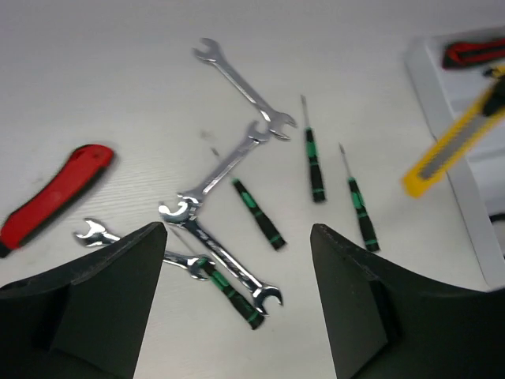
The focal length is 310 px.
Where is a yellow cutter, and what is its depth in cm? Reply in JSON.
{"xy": [481, 118], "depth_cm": 23.9}
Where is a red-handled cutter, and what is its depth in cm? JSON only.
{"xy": [88, 161], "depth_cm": 33.1}
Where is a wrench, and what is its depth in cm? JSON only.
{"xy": [213, 57], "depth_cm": 40.1}
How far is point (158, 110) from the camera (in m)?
0.376
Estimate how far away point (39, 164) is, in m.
0.341
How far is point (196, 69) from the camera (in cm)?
39.5
